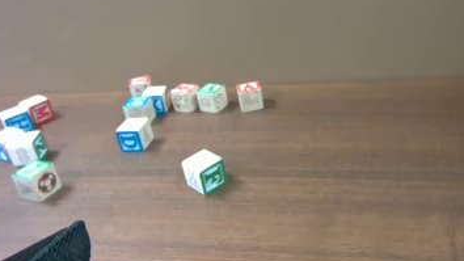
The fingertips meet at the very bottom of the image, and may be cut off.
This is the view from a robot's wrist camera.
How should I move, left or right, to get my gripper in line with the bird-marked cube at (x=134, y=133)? left
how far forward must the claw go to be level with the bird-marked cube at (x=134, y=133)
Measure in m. around 0.364 m
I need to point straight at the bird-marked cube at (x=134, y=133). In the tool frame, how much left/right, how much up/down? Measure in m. left 0.192 m and down 0.180 m
